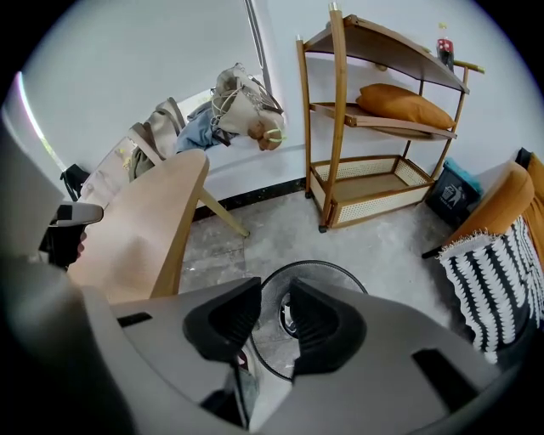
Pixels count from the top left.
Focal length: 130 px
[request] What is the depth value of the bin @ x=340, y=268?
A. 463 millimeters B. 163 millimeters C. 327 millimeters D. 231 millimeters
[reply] D
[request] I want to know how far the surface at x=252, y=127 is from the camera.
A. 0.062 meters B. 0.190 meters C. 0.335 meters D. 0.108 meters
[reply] C
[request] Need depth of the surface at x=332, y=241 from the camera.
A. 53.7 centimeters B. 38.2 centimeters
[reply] A
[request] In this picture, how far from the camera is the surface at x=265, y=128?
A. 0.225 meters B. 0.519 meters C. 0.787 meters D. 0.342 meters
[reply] D
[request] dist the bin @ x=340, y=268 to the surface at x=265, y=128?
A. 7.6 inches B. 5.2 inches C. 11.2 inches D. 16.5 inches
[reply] D
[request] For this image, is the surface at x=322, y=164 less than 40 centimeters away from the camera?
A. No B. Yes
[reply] A
